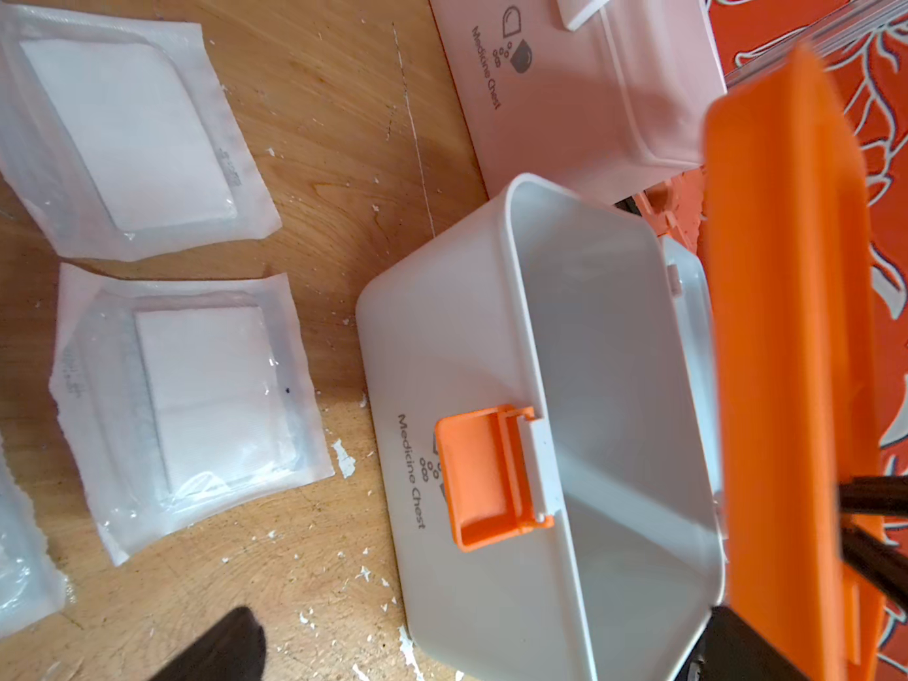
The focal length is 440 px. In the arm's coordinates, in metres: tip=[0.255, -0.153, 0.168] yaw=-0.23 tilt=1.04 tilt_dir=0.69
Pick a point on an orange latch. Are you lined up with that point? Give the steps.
Orange latch: at (480, 436)
Spot straight below the gripper: (244, 572)
Gap right in the picture ~ 0.038 m
Gap up in the picture ~ 0.049 m
Picture right, in the arm's axes = (cos(yaw), sin(yaw)) = (cos(-0.23), sin(-0.23)) = (0.974, -0.228)
Picture up, in the arm's axes = (-sin(yaw), cos(yaw)) = (0.228, 0.974)
Move = gap right * picture right + gap up * picture up = 0.038 * (0.974, -0.228) + 0.049 * (0.228, 0.974) = (0.048, 0.039) m
Target = tip + move = (0.255, -0.153) + (0.048, 0.039) = (0.303, -0.114) m
Length of the move = sqrt(0.048**2 + 0.039**2) = 0.062 m
Lined up (within 0.02 m)? 0.062 >= 0.02, so no
